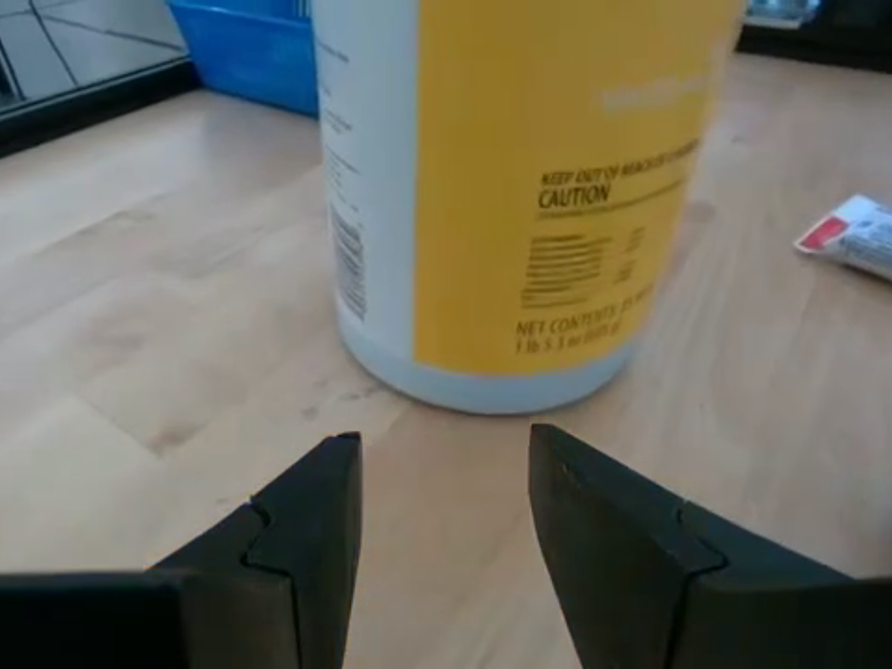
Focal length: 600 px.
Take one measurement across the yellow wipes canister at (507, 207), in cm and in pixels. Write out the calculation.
Actual span ≈ 9.5 cm
Edges: (329, 207), (681, 207)
Span in pixels = 681 − 329 = 352 px
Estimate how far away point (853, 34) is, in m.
0.436
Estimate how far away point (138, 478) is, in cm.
17.2
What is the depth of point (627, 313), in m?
0.174
